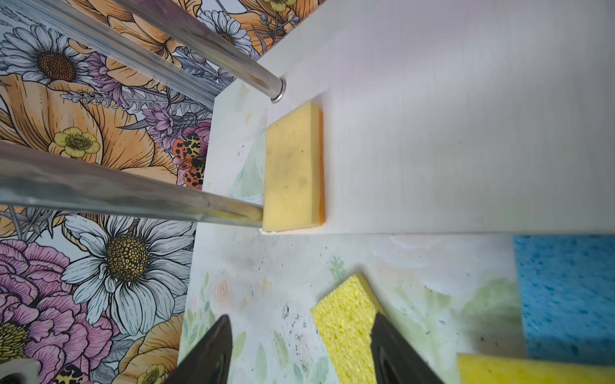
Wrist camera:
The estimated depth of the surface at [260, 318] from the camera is 33.9 centimetres.
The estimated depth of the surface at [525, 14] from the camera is 12.5 centimetres.
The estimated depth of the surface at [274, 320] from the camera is 31.7 centimetres.
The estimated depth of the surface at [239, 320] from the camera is 37.6 centimetres.
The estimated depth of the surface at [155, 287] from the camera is 53.8 centimetres.
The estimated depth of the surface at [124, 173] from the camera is 16.0 centimetres.
